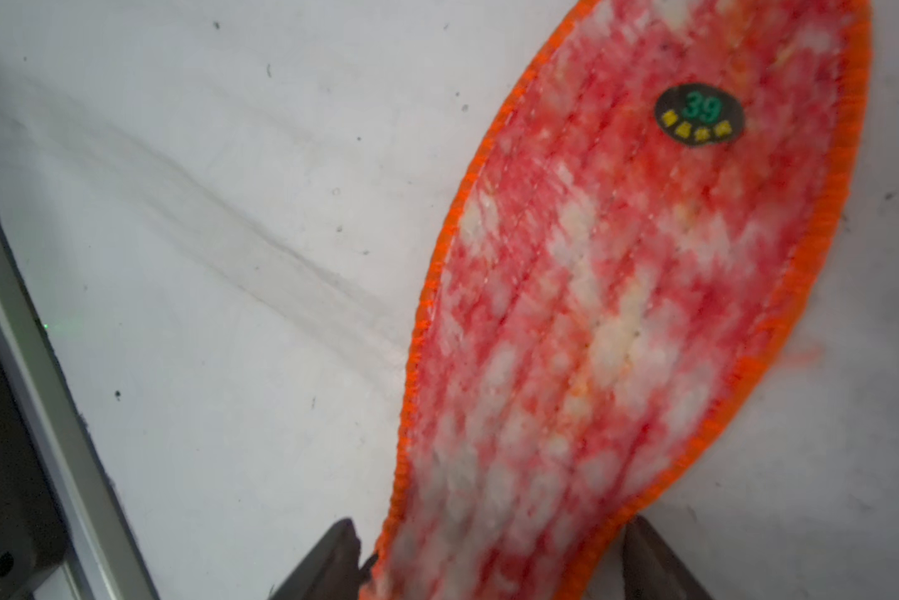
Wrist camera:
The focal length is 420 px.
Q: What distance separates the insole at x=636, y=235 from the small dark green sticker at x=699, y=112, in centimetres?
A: Approximately 2.6 cm.
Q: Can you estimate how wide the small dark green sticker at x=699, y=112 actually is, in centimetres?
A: Approximately 1.6 cm.
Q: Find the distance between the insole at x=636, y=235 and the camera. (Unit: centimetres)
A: Approximately 8.7 cm.
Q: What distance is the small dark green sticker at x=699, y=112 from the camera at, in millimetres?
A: Approximately 85 mm.
